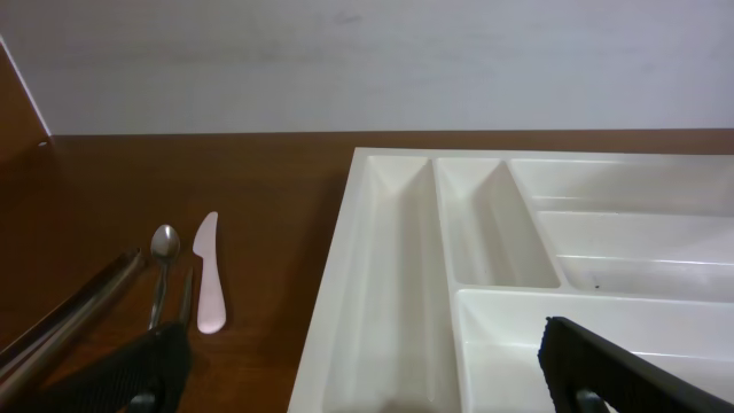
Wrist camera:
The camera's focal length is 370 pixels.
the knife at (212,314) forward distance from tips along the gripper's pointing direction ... 16.1 cm.
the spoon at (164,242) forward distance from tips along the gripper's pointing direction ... 24.7 cm.
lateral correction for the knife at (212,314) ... Left.
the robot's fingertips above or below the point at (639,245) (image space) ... Below.
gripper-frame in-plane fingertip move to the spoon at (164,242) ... 20.5 cm left / 12.3 cm down.
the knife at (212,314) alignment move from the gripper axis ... 12.7 cm left / 13.9 cm down.
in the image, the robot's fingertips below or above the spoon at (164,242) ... Below.
